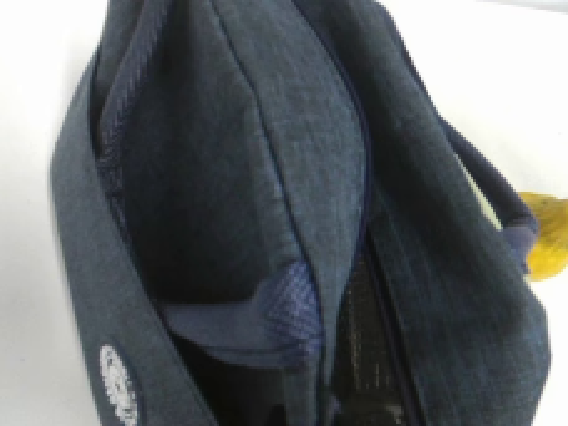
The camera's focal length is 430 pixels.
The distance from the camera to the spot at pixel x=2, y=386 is 22 centimetres.
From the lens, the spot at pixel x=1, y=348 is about 23 centimetres away.
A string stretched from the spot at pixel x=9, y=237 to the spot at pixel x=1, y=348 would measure 6 centimetres.
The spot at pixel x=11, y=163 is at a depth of 26 centimetres.
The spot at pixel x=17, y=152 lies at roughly 26 centimetres from the camera.
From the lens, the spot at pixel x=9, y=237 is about 24 centimetres away.
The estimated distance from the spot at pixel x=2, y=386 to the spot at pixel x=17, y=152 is 13 centimetres.
